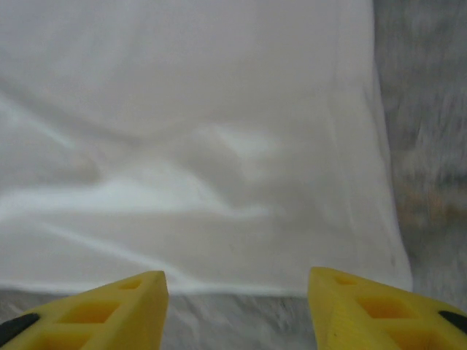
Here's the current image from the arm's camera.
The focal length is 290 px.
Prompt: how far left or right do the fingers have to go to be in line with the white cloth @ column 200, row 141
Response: 0.9 inches to the left.

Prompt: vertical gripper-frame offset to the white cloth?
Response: 0.5 inches up.

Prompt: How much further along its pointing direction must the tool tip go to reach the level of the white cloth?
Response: ~4.2 inches.

